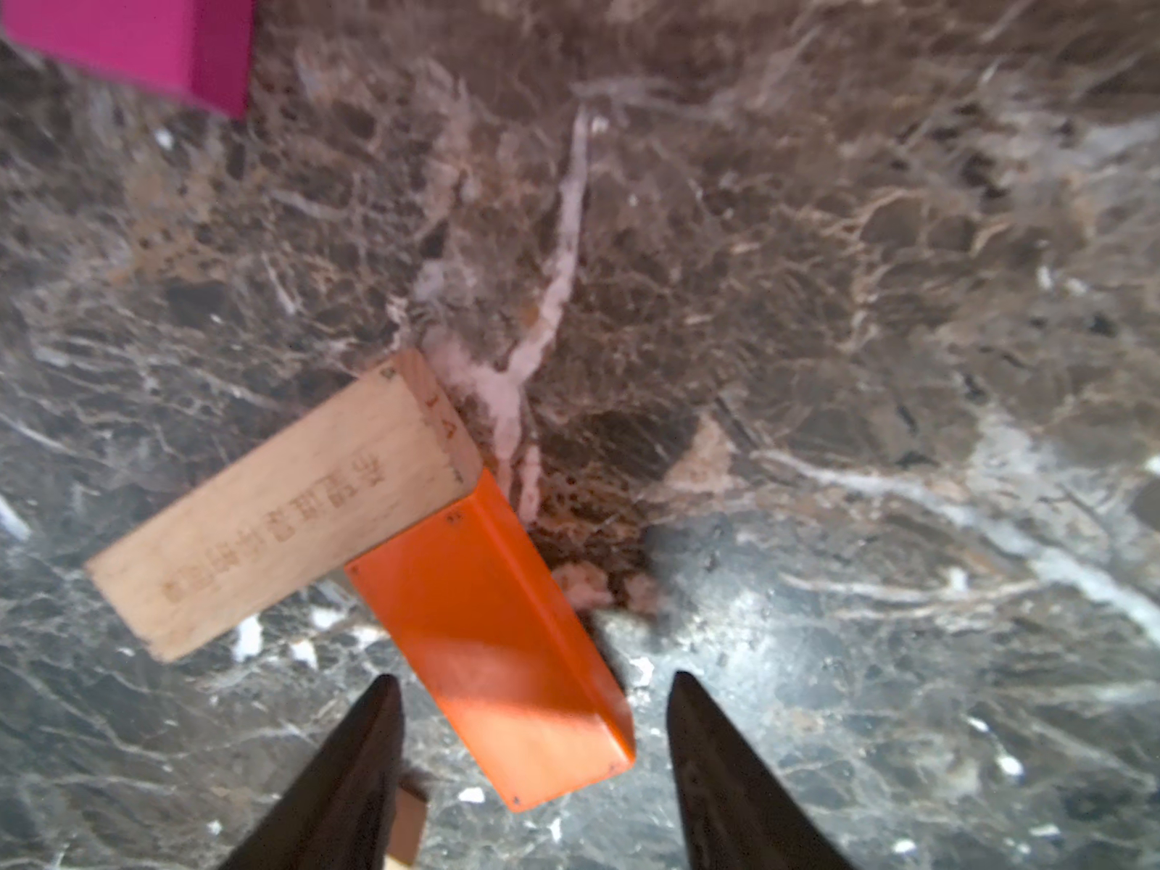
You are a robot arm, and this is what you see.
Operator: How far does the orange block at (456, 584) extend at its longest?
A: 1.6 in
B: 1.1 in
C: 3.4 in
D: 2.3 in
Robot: D
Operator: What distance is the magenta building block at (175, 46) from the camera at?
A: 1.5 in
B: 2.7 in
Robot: B
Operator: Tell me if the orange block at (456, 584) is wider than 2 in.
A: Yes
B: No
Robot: B
